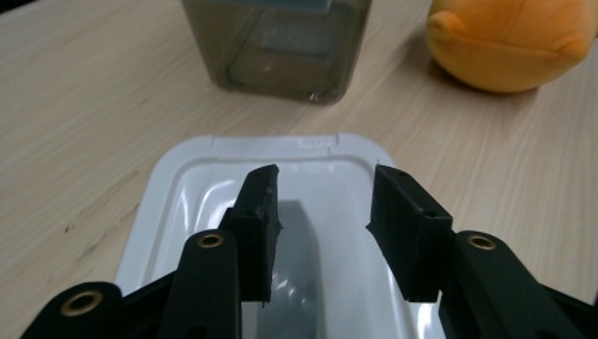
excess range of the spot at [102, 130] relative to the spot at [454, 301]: 17.8 centimetres.
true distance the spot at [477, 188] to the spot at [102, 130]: 29.0 centimetres.
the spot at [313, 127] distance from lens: 25.0 centimetres.
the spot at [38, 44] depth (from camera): 31.8 centimetres.
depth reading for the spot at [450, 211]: 20.6 centimetres.
